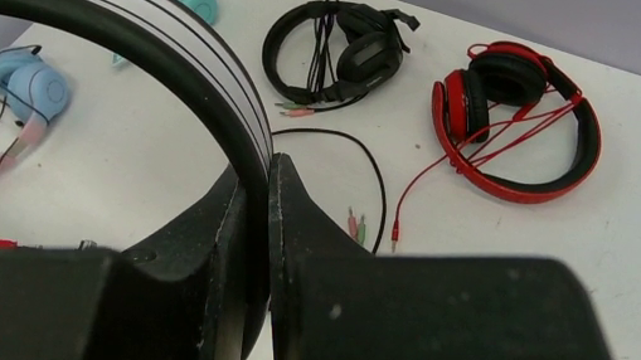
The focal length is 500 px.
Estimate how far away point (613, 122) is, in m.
0.581
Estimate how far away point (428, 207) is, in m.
0.568
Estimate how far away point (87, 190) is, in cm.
66.9
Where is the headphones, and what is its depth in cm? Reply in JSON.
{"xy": [509, 74], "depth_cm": 55.7}
